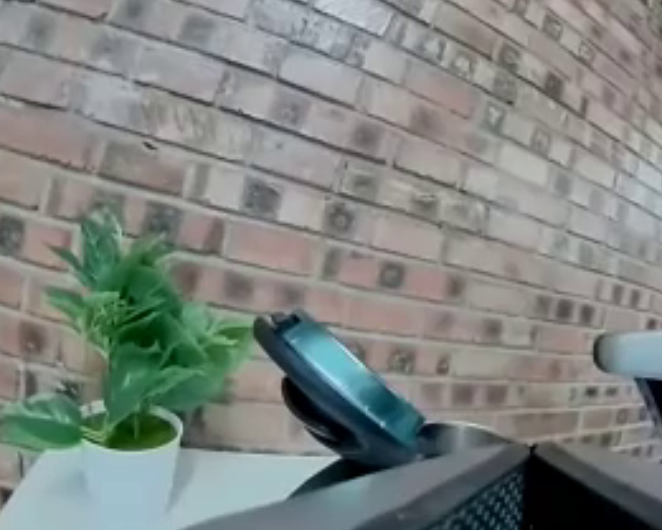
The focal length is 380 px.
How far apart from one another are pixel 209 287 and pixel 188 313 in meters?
0.106

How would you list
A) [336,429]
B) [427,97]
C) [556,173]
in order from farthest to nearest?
[556,173], [427,97], [336,429]

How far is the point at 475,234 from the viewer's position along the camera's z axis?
1.942 feet

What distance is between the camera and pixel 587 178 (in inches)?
24.53

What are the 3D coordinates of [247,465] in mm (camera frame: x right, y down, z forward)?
(-131, 271, 541)

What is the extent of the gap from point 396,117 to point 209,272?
1.101ft

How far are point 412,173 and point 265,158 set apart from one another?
0.209 metres

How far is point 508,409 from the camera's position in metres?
0.635

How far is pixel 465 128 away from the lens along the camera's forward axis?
57.1 cm

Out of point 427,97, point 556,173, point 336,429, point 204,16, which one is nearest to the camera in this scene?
point 336,429

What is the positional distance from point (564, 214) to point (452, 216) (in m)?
0.243

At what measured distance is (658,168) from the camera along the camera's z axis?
0.661m

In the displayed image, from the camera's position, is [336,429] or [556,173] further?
[556,173]

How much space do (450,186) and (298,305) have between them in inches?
11.35

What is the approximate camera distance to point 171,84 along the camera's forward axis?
50.5 centimetres

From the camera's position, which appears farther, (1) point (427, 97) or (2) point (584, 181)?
(2) point (584, 181)

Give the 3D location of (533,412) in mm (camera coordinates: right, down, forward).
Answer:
(368, 299, 648)

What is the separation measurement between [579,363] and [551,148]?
45.6 centimetres

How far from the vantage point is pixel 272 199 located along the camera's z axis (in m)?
0.540

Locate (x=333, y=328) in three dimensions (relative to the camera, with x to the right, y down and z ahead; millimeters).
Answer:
(2, 90, 572)

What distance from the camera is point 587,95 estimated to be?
23.79 inches

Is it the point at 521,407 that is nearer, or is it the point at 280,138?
the point at 280,138

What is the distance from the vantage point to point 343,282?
0.567 m
